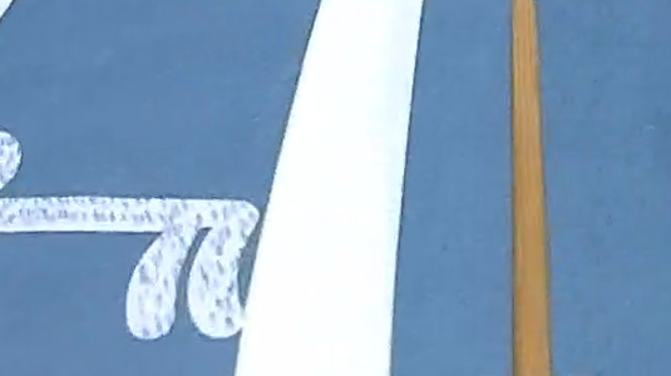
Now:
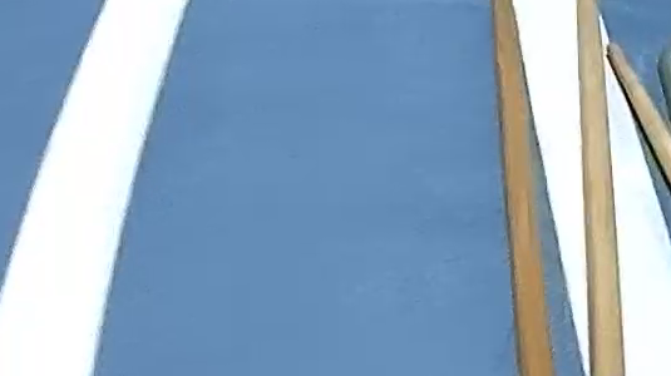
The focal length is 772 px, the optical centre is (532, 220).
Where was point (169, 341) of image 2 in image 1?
[477, 226]
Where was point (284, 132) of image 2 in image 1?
[559, 46]
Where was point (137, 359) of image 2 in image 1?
[443, 242]
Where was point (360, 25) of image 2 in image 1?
out of view
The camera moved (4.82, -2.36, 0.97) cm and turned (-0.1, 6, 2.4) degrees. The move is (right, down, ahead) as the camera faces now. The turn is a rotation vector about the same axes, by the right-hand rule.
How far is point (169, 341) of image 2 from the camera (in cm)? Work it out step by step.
Match in image 1: (477, 226)
Lens distortion: too large to triangulate
Depth ≈ 14.8 cm
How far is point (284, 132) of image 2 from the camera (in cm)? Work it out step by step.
Match in image 1: (559, 46)
Lens distortion: too large to triangulate
Depth ≈ 19.0 cm
